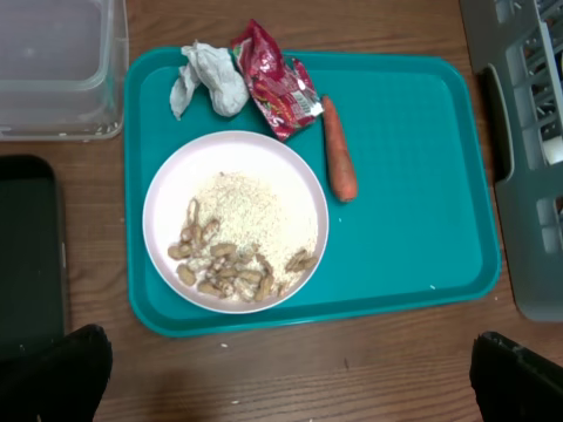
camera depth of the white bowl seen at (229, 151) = 40.4 cm.
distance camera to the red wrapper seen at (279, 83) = 42.7 cm.
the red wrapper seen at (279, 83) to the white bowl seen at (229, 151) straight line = 9.9 cm.
